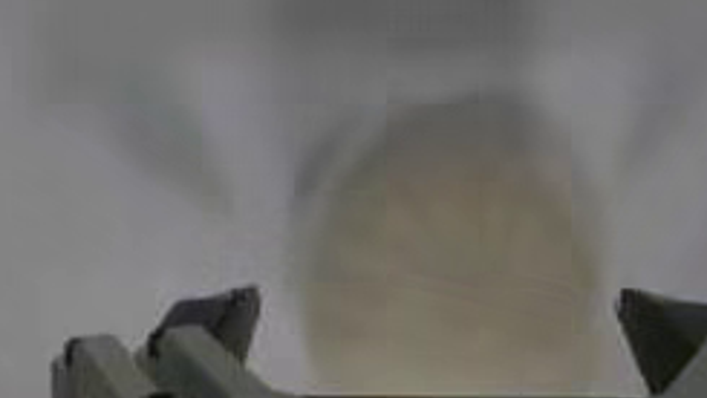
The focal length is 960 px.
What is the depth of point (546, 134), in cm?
27.9
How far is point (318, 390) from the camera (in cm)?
27.0
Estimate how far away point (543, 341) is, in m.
0.278
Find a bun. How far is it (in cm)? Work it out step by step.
Pixel: (454, 252)
Endpoints: (292, 246), (598, 246)
Size in pixels = 598 - 292 = 306 px
Physical size: about 8.9 cm
Depth = focal length * physical size / size in pixels = 960 * 8.9 / 306 = 27.9 cm
